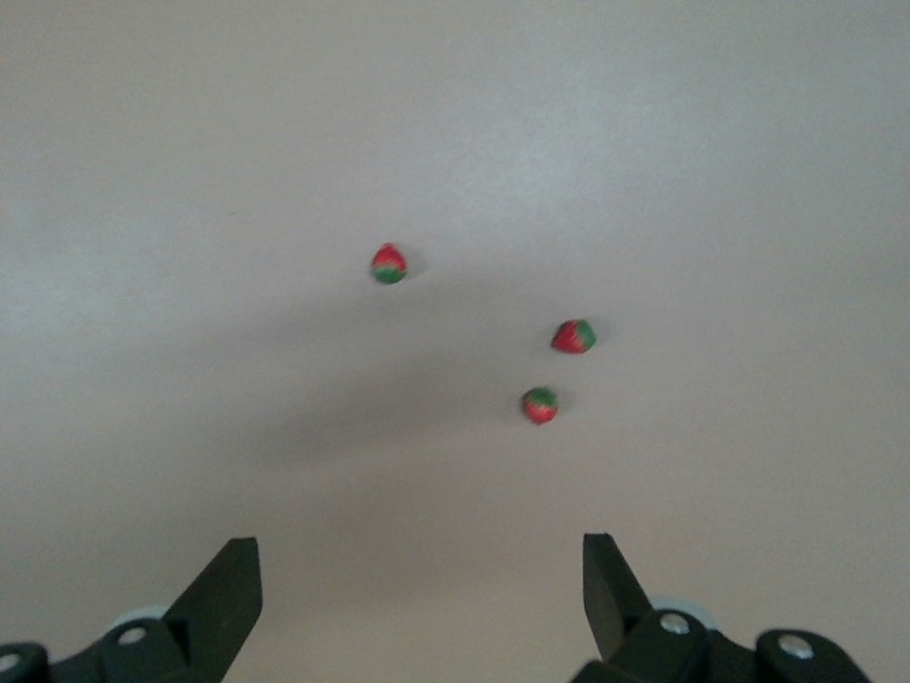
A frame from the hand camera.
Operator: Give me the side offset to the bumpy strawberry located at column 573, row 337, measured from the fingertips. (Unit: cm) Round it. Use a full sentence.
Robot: Seen from the wrist camera, the bumpy strawberry located at column 573, row 337 is offset from the fingertips by 12cm right.
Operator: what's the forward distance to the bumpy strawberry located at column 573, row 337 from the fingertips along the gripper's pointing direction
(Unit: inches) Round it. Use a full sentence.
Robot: The remaining forward travel before the fingers are even with the bumpy strawberry located at column 573, row 337 is 14in.
